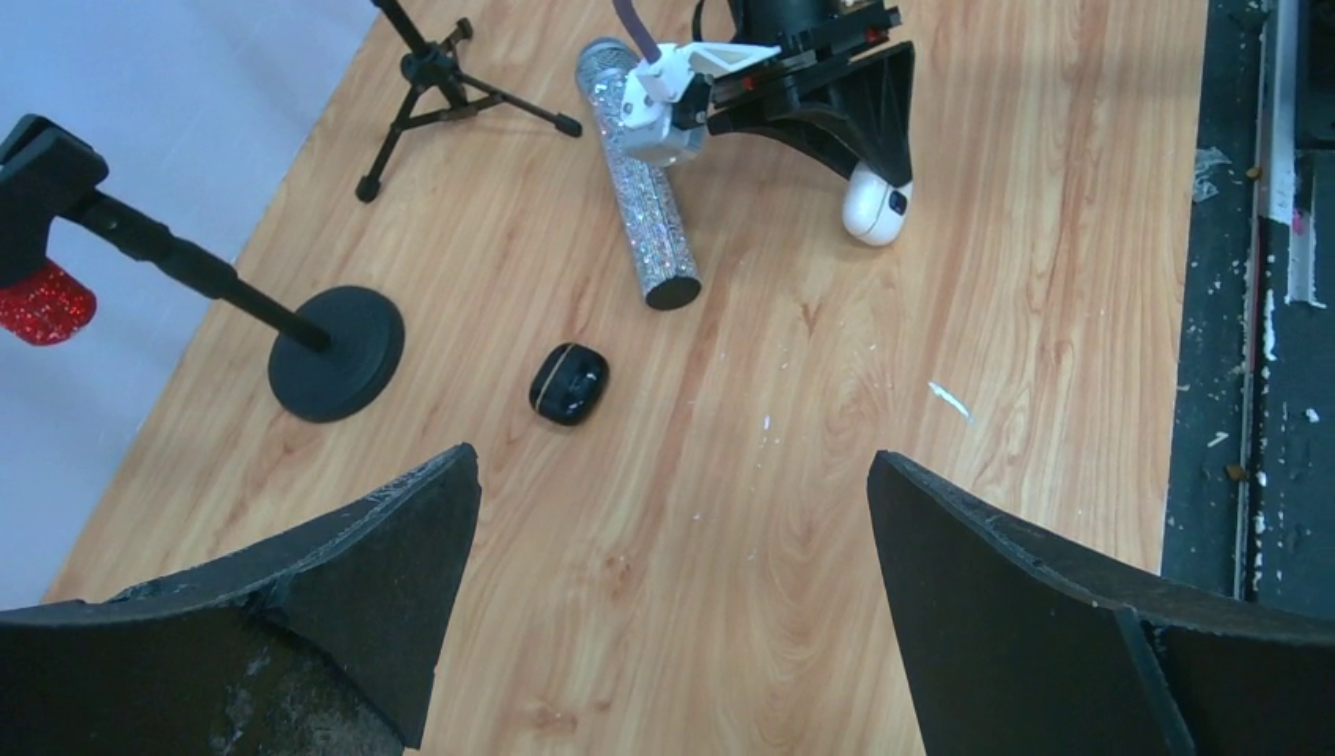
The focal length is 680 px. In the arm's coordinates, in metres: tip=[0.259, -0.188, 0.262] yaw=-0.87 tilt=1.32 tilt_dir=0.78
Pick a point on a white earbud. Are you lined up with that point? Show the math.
White earbud: at (874, 200)
Going straight down, the gripper lands at: (809, 599)
Offset right in the picture: about 0.058 m
Offset up in the picture: about 0.224 m
Picture right, in the arm's axes = (cos(yaw), sin(yaw)) = (cos(-0.87), sin(-0.87)) = (0.645, -0.764)
Picture up, in the arm's axes = (-sin(yaw), cos(yaw)) = (0.764, 0.645)
Move = offset right * picture right + offset up * picture up = 0.058 * (0.645, -0.764) + 0.224 * (0.764, 0.645) = (0.209, 0.100) m
New position = tip + move = (0.259, -0.188) + (0.209, 0.100) = (0.468, -0.088) m
Distance to move = sqrt(0.209^2 + 0.100^2) = 0.232 m
Lined up (within 0.02 m)? 0.232 >= 0.02, so no
